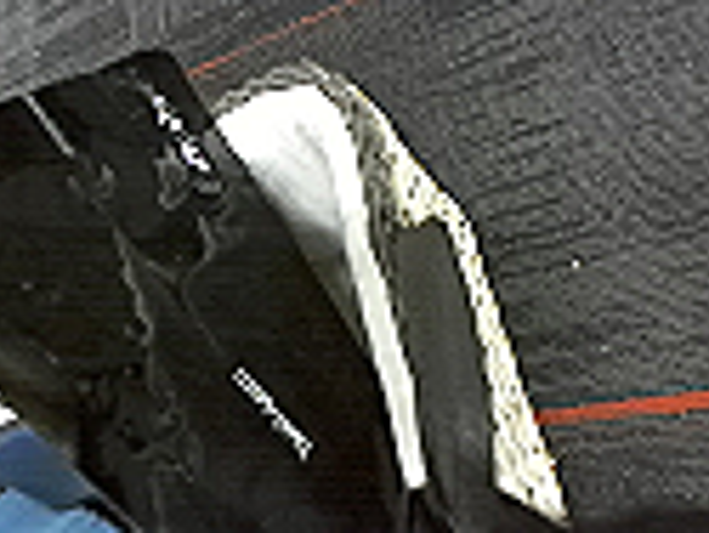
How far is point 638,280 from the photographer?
0.928 ft

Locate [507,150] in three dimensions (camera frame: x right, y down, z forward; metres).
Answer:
(0.102, -0.077, 0.325)

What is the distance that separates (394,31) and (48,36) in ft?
1.293

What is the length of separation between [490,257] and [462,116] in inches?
4.00

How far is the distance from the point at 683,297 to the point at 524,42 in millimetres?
192

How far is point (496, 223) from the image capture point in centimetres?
32.1

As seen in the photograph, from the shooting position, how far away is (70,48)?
1.695 ft

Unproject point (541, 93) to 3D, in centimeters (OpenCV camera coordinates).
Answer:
(12.3, -11.3, 32.0)

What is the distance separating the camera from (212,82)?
1.433ft

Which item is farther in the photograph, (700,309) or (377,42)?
(377,42)

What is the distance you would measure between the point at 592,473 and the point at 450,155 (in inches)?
8.55

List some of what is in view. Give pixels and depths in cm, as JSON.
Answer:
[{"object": "floor", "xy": [706, 172], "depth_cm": 27.5}]

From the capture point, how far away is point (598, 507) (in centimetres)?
27.4

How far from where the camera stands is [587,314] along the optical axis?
292 mm

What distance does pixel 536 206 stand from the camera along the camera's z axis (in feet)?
1.025

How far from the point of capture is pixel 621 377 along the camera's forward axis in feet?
0.917
